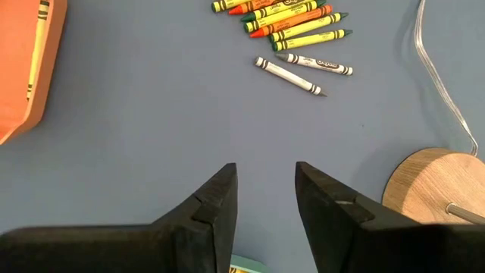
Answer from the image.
the yellow crayon near <323, 37> horizontal side vs hand: right
required vertical TCP shift to the yellow crayon near <323, 37>, wrist frame: up: 6.1 centimetres
the yellow crayon near <323, 37> depth value: 25.9 centimetres
